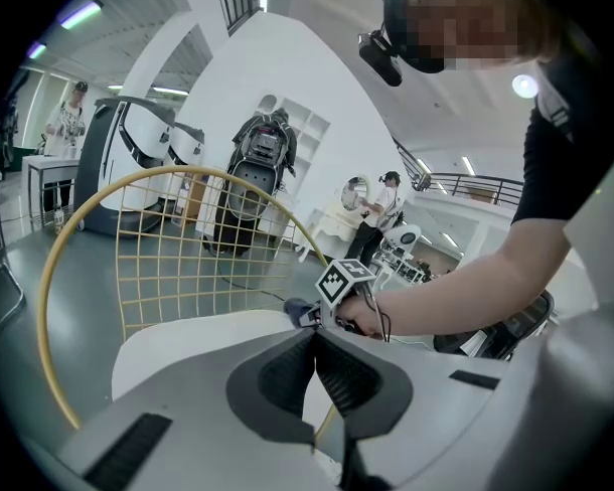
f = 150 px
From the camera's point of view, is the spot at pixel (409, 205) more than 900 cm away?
no

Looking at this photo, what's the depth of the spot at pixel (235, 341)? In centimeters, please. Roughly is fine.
27 cm

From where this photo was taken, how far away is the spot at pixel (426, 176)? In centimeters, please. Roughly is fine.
388 cm

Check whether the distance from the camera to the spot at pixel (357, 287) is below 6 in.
no

